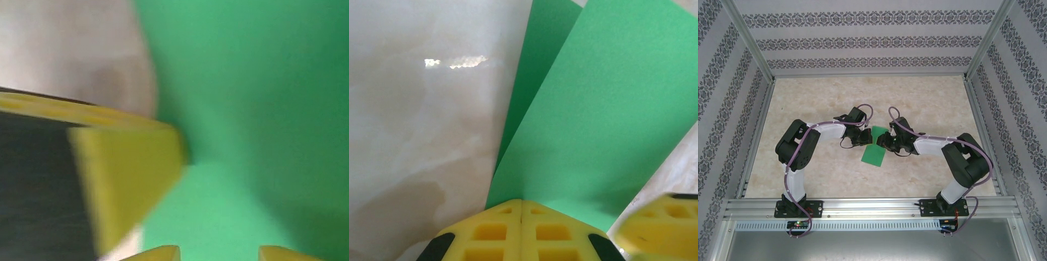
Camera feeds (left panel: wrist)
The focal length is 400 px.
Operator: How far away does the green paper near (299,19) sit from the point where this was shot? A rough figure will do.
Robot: Roughly 4 in.
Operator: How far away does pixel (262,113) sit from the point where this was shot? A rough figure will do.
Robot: Roughly 4 in.
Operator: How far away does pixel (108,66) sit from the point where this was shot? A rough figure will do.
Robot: Roughly 6 in.
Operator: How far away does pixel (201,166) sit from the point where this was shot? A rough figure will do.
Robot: Roughly 5 in.
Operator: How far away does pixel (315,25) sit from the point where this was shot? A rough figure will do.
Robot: Roughly 4 in.
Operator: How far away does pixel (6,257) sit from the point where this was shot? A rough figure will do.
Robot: Roughly 4 in.
